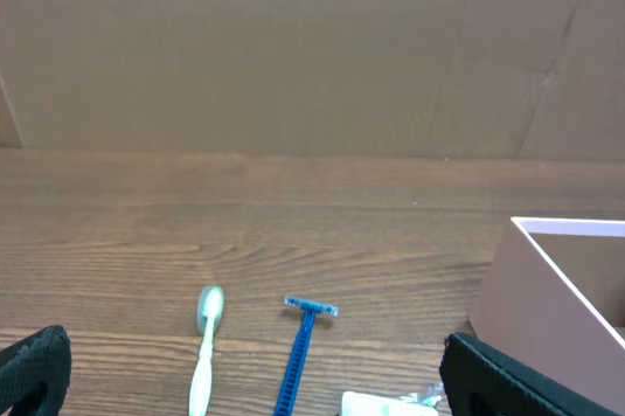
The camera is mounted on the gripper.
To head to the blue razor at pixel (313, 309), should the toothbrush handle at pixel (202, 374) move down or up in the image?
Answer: up
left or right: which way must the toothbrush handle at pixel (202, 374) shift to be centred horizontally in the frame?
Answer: right
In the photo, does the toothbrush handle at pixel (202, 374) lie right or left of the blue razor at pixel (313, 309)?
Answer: left
